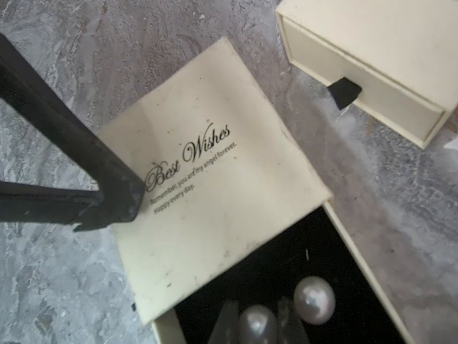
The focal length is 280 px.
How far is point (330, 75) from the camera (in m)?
0.13
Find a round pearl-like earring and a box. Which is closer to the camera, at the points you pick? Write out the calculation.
Round pearl-like earring: pixel (257, 321), depth ≈ 7.9 cm
Box: pixel (408, 6), depth ≈ 10.6 cm
Compare the depths: 7.9 < 10.6
Answer: round pearl-like earring
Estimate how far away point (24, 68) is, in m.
0.10
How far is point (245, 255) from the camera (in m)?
0.10
